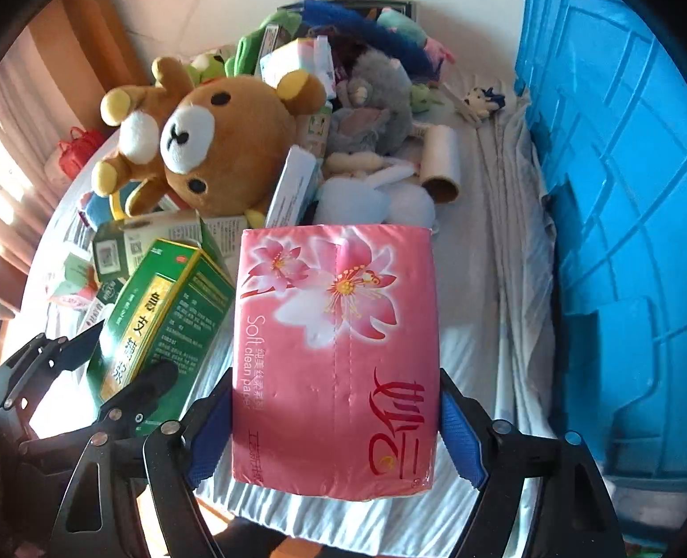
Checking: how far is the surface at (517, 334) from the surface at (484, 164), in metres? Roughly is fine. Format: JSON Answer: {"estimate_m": 0.23}
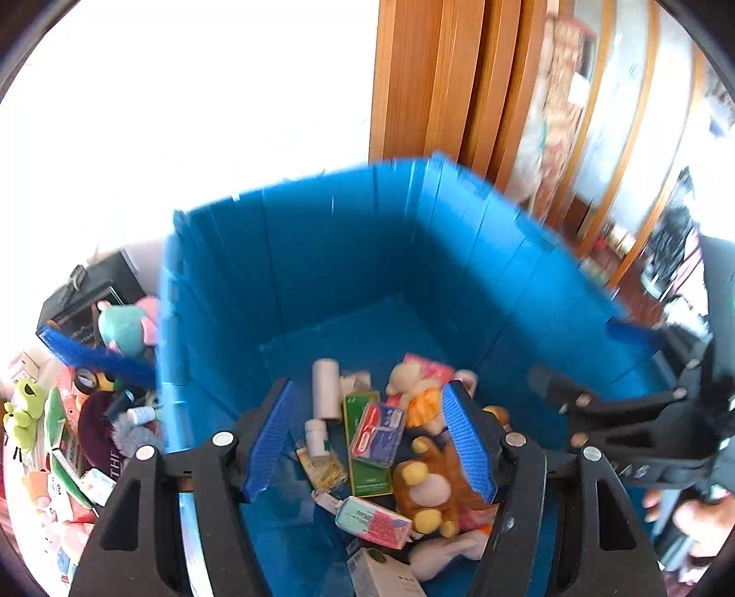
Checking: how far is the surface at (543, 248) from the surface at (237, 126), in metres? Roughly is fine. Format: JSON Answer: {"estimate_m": 0.56}
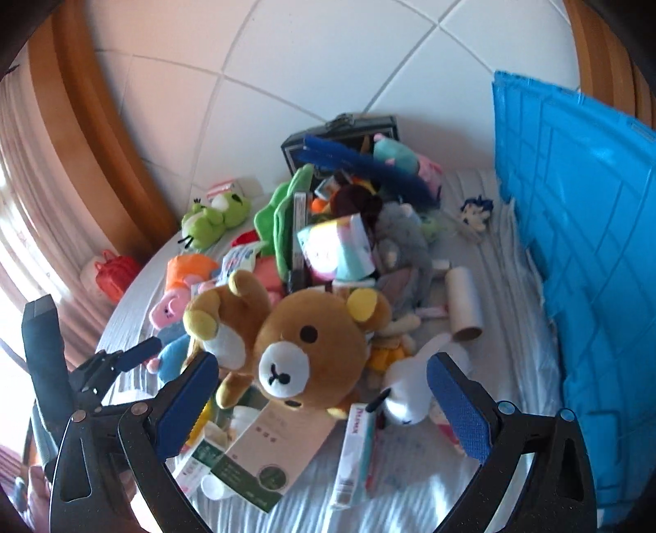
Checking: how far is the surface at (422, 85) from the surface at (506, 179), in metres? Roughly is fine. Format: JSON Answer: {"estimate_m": 0.36}
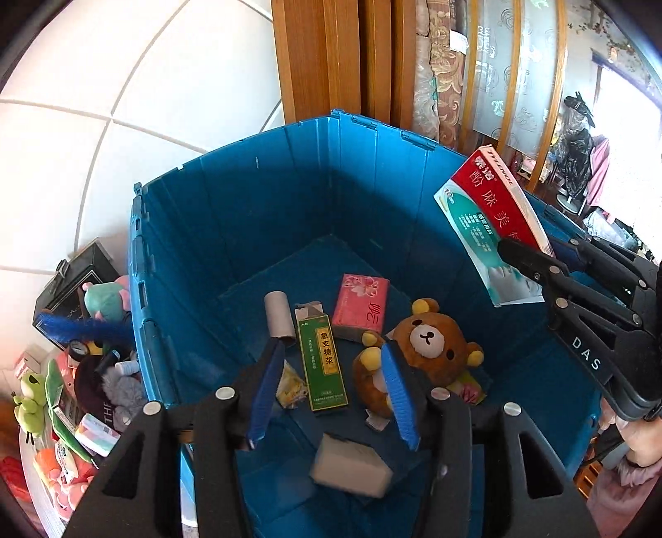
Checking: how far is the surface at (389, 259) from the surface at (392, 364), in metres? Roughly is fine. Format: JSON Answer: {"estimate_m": 0.41}
